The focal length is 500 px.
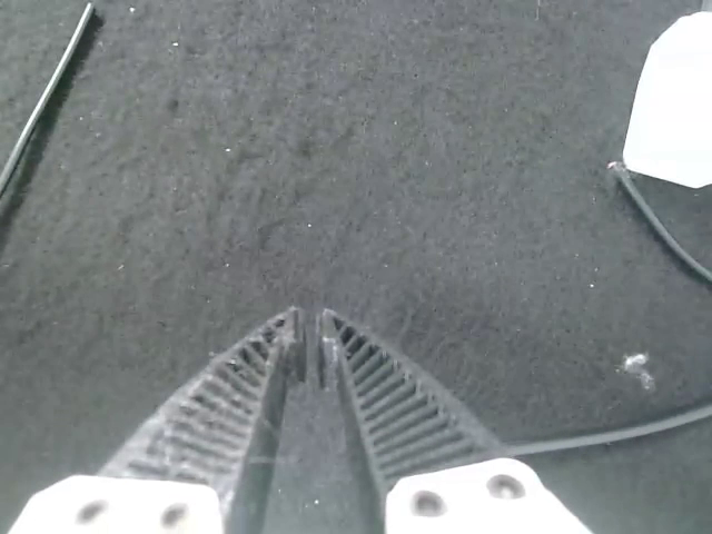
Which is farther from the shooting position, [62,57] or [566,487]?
[62,57]

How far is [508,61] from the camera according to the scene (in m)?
0.180

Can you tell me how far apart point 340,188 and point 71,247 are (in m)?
0.095

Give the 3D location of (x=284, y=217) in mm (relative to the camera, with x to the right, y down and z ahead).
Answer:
(-23, -14, 174)

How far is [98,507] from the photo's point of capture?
0.236ft

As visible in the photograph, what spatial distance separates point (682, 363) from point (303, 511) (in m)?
0.128

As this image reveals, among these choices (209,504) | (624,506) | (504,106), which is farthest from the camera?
(504,106)

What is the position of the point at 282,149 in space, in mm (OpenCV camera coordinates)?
(-24, -39, 178)

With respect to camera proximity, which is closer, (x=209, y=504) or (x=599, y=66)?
(x=209, y=504)

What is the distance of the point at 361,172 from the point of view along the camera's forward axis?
0.175m

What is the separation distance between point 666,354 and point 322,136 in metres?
0.134

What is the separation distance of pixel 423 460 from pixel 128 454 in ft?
0.159

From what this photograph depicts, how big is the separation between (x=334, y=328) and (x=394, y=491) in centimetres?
5.0

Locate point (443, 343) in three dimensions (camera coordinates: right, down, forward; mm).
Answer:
(30, 27, 164)

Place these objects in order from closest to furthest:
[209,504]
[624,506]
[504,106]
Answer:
[209,504]
[624,506]
[504,106]

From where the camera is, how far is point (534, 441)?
0.518 feet

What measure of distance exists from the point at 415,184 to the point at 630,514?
0.122m

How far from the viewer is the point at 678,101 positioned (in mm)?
163

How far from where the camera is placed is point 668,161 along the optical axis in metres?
0.166

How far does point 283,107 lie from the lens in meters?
0.180

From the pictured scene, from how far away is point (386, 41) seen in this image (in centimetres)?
18.3

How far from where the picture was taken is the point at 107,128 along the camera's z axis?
0.594 feet
